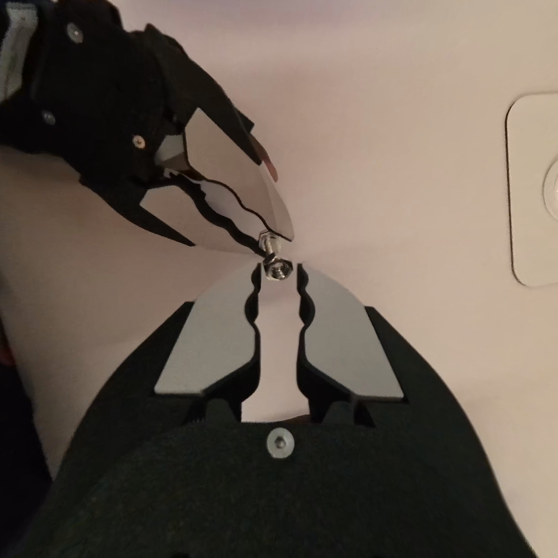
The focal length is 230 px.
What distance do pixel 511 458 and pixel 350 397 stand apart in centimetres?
44.2

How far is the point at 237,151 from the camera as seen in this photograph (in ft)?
0.430

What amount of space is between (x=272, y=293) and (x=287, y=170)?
0.133 metres

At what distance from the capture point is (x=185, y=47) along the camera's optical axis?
8.94 inches

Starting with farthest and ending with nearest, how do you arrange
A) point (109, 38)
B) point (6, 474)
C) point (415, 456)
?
point (6, 474) > point (109, 38) > point (415, 456)

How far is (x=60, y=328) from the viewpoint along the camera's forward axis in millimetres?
230

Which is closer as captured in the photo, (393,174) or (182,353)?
(182,353)

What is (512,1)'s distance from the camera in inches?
10.54

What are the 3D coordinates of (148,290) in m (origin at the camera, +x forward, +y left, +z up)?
(0.239, 0.133, -0.012)

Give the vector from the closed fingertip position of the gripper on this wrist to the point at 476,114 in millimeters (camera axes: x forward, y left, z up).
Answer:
(130, -230, 181)

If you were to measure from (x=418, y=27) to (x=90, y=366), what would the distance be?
19.70 inches

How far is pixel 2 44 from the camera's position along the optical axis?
0.072 m

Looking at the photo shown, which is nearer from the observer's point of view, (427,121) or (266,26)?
(266,26)

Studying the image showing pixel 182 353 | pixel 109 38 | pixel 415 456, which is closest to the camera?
pixel 415 456

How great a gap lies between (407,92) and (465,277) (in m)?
0.224

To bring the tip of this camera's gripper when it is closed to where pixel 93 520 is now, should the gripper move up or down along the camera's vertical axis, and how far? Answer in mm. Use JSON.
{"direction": "down", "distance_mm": 50}

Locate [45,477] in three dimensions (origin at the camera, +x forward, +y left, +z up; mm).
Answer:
(234, 234, -198)

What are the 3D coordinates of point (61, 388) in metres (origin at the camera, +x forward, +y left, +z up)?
(0.234, 0.218, -0.109)

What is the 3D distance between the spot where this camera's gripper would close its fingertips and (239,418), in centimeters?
19.7

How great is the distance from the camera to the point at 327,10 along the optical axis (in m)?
0.242

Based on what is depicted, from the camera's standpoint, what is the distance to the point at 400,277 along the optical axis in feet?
0.905

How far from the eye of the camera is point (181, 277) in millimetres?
242

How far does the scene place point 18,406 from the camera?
0.217 meters

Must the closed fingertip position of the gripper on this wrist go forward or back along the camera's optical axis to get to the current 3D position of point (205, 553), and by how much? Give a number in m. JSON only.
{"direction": "back", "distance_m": 0.107}

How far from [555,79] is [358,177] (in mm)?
277

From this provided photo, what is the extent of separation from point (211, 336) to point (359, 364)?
4.7 cm
